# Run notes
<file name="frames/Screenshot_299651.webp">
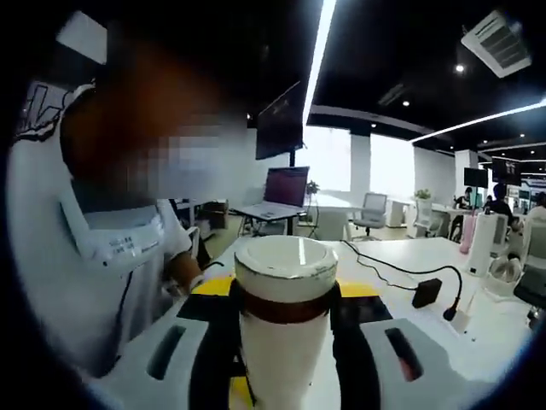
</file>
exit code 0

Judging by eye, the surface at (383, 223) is 2.66m from the camera.
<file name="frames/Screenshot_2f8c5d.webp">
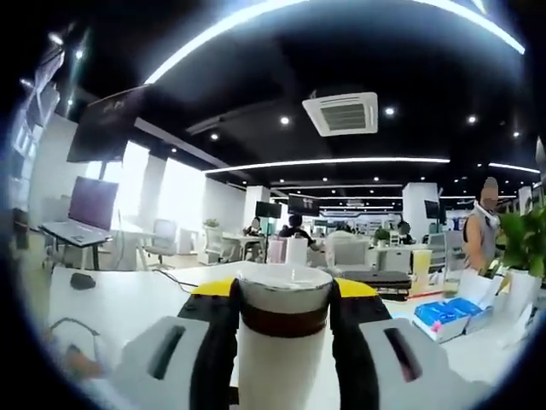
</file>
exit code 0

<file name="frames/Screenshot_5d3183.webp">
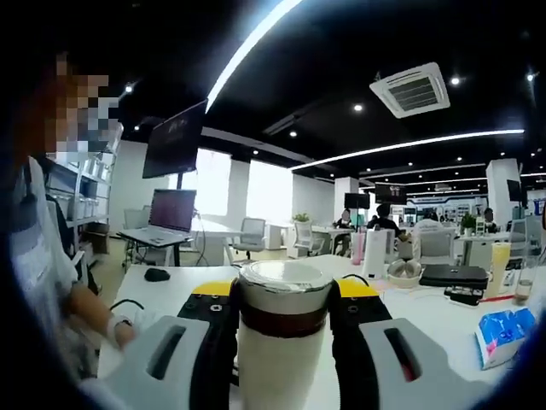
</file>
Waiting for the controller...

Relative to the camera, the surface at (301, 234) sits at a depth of 3.52m.
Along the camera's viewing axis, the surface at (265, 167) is 5.47m out.
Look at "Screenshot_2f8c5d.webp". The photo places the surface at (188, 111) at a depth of 2.79m.
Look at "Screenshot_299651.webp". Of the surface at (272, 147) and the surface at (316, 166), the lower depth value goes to the surface at (272, 147).
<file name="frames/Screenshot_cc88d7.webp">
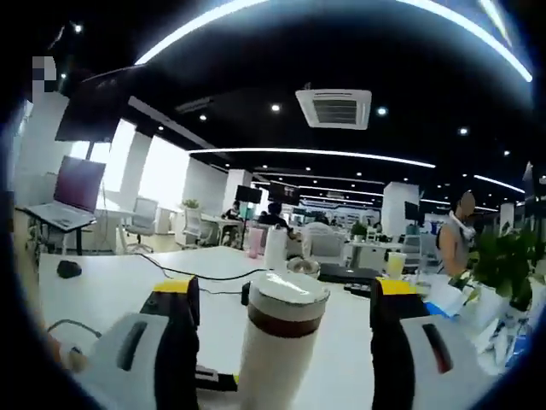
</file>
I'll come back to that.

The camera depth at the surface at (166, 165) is 4.29m.
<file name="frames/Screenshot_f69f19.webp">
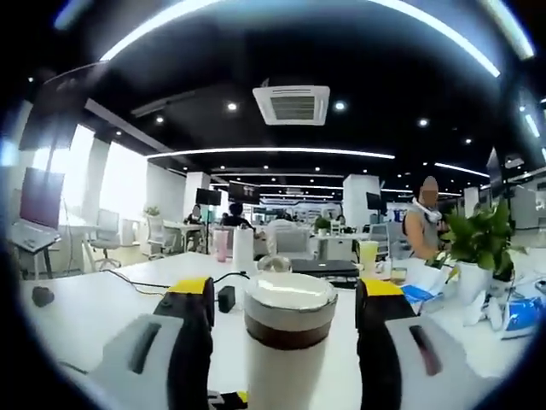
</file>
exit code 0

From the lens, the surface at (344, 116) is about 2.87m away.
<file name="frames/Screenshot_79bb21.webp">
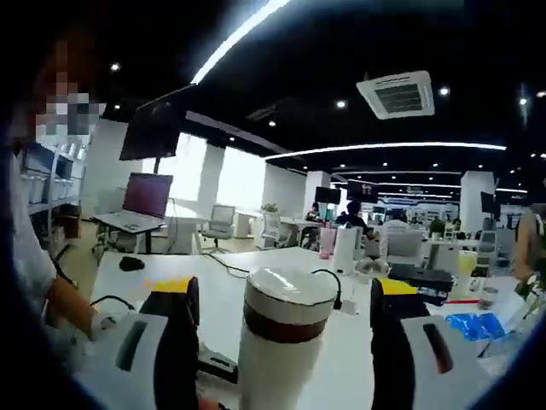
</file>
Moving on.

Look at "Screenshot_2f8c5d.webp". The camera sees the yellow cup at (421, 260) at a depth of 0.52m.
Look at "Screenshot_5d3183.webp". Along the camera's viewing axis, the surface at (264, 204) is 5.30m out.
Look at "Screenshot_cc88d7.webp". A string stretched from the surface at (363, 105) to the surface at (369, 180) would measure 3.47m.
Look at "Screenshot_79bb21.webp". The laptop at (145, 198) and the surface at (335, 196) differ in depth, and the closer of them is the laptop at (145, 198).
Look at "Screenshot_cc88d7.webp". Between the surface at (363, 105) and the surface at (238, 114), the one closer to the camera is the surface at (363, 105).
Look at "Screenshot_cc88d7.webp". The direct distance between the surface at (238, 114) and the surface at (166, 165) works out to 2.69m.
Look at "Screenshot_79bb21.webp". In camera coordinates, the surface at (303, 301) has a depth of 0.09m.
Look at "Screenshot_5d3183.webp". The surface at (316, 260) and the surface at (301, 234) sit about 2.52m from each other.
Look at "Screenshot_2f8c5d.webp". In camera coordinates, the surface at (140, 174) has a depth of 3.36m.
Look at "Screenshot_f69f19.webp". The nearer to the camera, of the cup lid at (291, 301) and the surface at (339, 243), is the cup lid at (291, 301).
